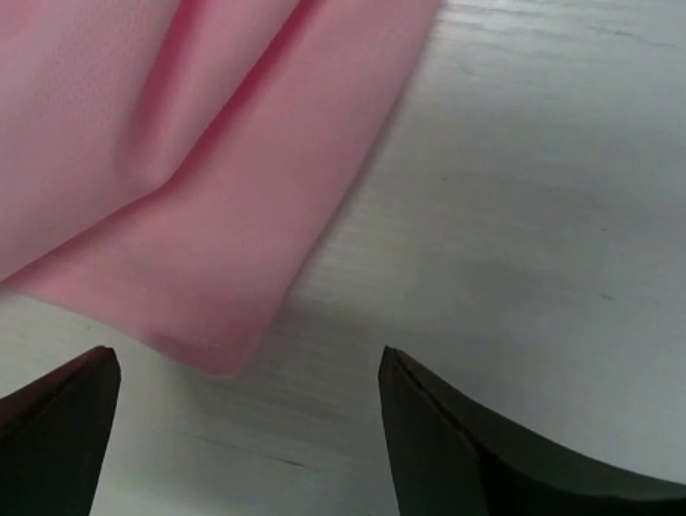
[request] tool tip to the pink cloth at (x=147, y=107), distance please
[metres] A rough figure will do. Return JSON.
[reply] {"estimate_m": 0.07}
